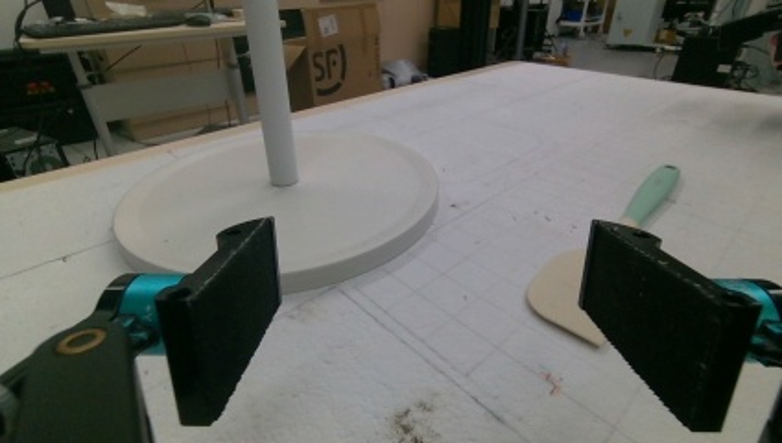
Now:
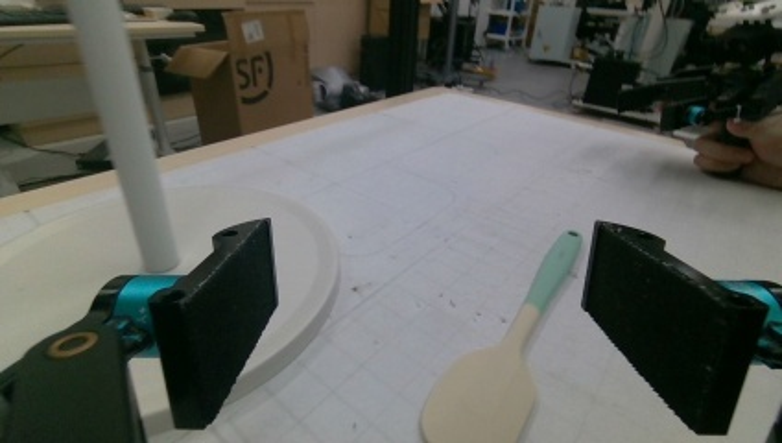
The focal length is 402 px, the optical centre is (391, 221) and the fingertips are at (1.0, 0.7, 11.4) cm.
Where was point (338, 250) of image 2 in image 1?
[436, 177]
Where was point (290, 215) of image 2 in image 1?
[391, 151]
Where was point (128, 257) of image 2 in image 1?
[259, 175]
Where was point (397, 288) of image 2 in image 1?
[493, 206]
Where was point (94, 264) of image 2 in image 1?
[232, 181]
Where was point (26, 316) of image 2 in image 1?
[187, 212]
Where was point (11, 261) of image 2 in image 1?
[168, 179]
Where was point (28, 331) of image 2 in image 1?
[191, 221]
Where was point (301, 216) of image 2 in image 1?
[400, 152]
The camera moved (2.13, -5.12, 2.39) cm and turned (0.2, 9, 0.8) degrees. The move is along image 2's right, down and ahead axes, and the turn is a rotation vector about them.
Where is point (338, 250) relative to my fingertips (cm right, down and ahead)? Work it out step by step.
Match in image 1: (436, 177)
Lens distortion: small
Without the rotation = (436, 177) rotated by (-0.2, -9, -0.8) degrees = (372, 178)
Parallax in y = 178 - 250 = -72 px
Pixels from centre = 178 - 221 = -43 px
Depth = (focal length * move down - pixels from centre * move ahead) / parallax = (402 * (-5.12) - (-43) * 2.39) / (-72) = (-2058.24 - (-102.77)) / (-72) = -1955.47 / (-72) = 27.2 cm
Right of the camera = (x - centre x) * depth / focal length = (338 - 391) * 27.2 / 402 = -3.6 cm
Down from the camera = (y - centre y) * depth / focal length = (250 - 221) * 27.2 / 402 = 2.0 cm
From the fingertips = (right, down, depth) - fingertips = (-3.6, 2.0, 27.2) - (1.0, 0.7, 11.4) = (-4.6, 1.3, 15.8) cm
Between the fingers? no
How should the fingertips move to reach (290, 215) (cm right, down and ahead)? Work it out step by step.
Match in image 1: (391, 151)
Lens distortion: small
Without the rotation = (391, 151) rotated by (-0.2, -9, -0.8) degrees = (326, 152)
Parallax in y = 152 - 215 = -63 px
Pixels from centre = 152 - 221 = -69 px
Depth = (focal length * move down - pixels from centre * move ahead) / parallax = (402 * (-5.12) - (-69) * 2.39) / (-63) = (-2058.24 - (-164.91)) / (-63) = -1893.33 / (-63) = 30.1 cm
Right of the camera = (x - centre x) * depth / focal length = (290 - 391) * 30.1 / 402 = -7.6 cm
Down from the camera = (y - centre y) * depth / focal length = (215 - 221) * 30.1 / 402 = -0.4 cm
From the fingertips = (right, down, depth) - fingertips = (-7.6, -0.4, 30.1) - (1.0, 0.7, 11.4) = (-8.6, -1.1, 18.7) cm
Between the fingers? no
